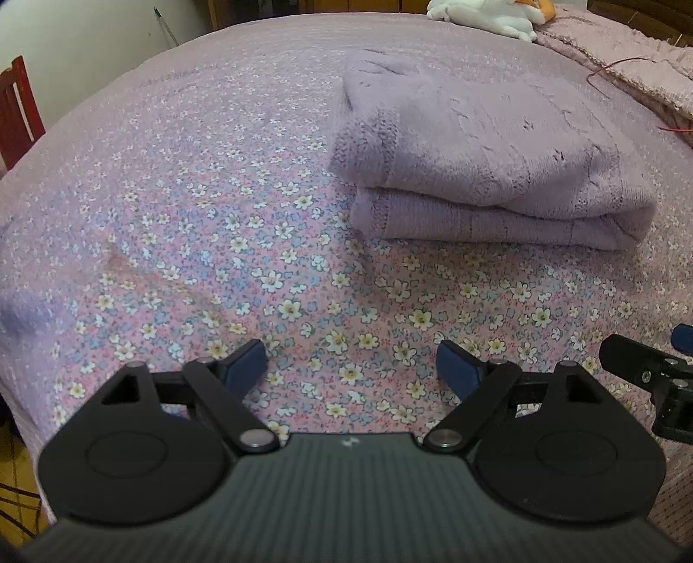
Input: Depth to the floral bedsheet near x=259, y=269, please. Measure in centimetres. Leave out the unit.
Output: 16.0
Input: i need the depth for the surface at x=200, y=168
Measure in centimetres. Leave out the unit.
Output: 22.2
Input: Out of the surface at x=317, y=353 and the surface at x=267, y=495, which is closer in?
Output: surface at x=267, y=495
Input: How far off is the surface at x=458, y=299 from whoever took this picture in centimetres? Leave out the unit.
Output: 14.7
